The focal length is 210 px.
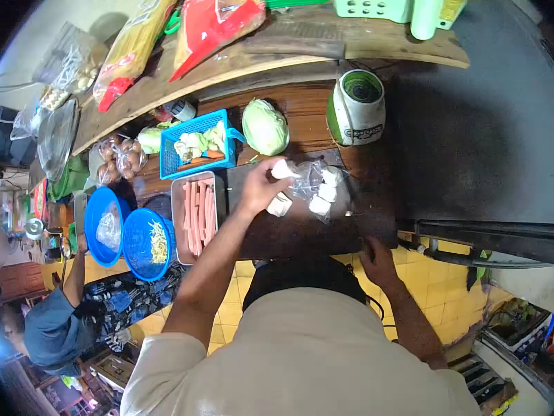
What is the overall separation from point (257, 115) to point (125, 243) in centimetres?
61.2

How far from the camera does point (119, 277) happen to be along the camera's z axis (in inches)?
33.90

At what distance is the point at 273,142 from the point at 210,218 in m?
0.288

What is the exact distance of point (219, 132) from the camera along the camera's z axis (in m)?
0.601

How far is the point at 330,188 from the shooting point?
570 mm

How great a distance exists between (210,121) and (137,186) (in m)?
0.424

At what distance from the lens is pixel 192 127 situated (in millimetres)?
637

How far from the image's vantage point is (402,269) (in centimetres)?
134.1

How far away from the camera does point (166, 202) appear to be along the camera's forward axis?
706mm

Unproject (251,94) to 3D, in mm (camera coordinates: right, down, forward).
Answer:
(-95, -404, 680)

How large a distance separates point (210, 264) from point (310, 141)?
46.4 centimetres

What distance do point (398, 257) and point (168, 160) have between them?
1518mm

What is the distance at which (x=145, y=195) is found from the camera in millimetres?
745

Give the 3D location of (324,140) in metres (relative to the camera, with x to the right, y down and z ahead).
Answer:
(0.148, -0.212, 0.633)

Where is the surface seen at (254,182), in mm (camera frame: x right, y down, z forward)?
(-47, -52, 433)

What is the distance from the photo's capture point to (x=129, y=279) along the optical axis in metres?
0.888

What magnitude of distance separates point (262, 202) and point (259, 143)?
22.9 centimetres

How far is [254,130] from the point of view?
0.572 meters
